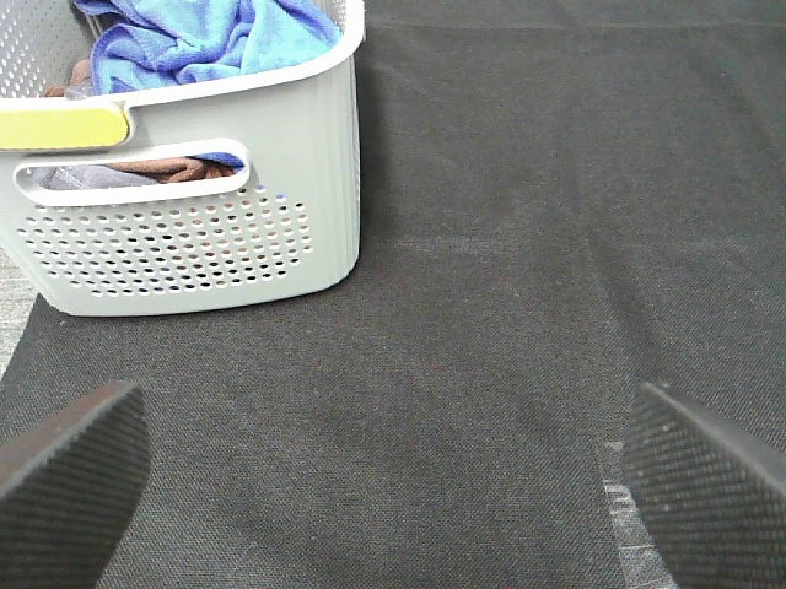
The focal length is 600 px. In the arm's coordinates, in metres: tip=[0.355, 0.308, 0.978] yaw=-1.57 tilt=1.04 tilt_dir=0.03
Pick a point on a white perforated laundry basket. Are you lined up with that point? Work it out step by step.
White perforated laundry basket: pixel (210, 234)
Where the gripper would land, going straight down: below the picture
Error right in the picture ≈ -0.114 m
Error up in the picture ≈ 0.199 m
Picture right, in the arm's axes = (cos(yaw), sin(yaw)) = (cos(-1.57), sin(-1.57)) = (0.001, -1.000)
Picture up, in the arm's axes = (-sin(yaw), cos(yaw)) = (1.000, 0.001)
Move = error right × picture right + error up × picture up = -0.114 × (0.001, -1.000) + 0.199 × (1.000, 0.001) = (0.199, 0.114) m
New position = tip + move = (0.355, 0.308) + (0.199, 0.114) = (0.554, 0.422) m
Length of the move = √(0.199² + 0.114²) = 0.229 m
Lined up (within 0.02 m)? 0.229 ≥ 0.02, so no
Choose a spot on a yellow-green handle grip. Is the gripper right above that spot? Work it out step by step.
Yellow-green handle grip: pixel (62, 127)
Where the gripper would land, going straight down: below the picture
Error right in the picture ≈ -0.157 m
Error up in the picture ≈ 0.182 m
Picture right, in the arm's axes = (cos(yaw), sin(yaw)) = (cos(-1.57), sin(-1.57)) = (0.001, -1.000)
Picture up, in the arm's axes = (-sin(yaw), cos(yaw)) = (1.000, 0.001)
Move = error right × picture right + error up × picture up = -0.157 × (0.001, -1.000) + 0.182 × (1.000, 0.001) = (0.182, 0.157) m
New position = tip + move = (0.355, 0.308) + (0.182, 0.157) = (0.537, 0.465) m
Length of the move = √(0.182² + 0.157²) = 0.240 m
Lined up (within 0.02 m)? 0.240 ≥ 0.02, so no
